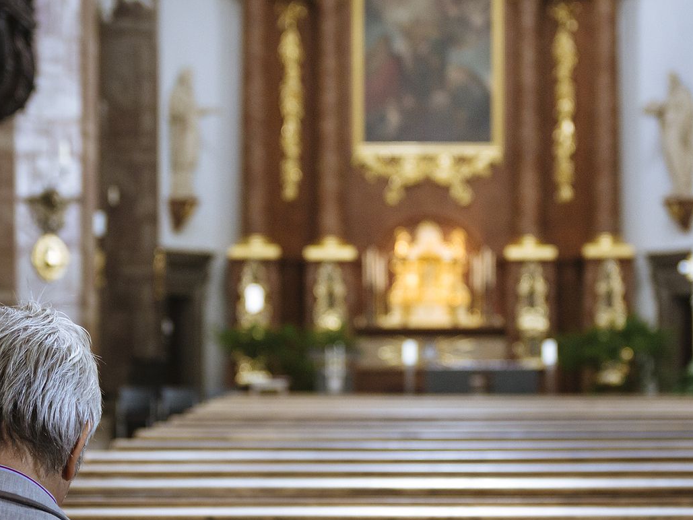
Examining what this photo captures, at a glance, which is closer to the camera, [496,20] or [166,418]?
[166,418]

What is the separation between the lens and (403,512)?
332 centimetres

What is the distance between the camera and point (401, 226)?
21670 mm

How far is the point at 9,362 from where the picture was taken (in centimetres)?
151

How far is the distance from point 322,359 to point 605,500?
1545 centimetres

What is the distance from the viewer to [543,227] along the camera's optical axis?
2182cm

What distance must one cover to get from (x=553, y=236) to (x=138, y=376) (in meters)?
9.34

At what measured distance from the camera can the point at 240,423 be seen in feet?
24.1

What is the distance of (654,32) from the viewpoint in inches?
851

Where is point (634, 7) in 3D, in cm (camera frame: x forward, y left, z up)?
(2201, -525, 461)

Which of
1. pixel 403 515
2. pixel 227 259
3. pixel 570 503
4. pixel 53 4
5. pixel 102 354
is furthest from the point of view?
pixel 227 259

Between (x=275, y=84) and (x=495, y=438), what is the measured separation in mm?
15878

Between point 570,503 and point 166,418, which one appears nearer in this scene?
point 570,503

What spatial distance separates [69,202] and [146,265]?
7.45 m

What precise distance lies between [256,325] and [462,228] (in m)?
4.98

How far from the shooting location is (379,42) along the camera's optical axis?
71.6 feet

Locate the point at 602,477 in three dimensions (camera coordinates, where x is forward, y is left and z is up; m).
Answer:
(4.53, -0.98, -0.84)

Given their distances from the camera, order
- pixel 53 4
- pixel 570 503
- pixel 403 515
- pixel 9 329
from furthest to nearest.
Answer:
pixel 53 4, pixel 570 503, pixel 403 515, pixel 9 329

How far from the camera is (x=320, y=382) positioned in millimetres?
18473

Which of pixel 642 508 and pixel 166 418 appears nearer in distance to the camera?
pixel 642 508

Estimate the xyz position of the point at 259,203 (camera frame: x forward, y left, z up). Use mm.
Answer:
(20738, 1536, 1005)

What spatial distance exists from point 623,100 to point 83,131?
13.1 m

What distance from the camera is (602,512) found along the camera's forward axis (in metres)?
3.35
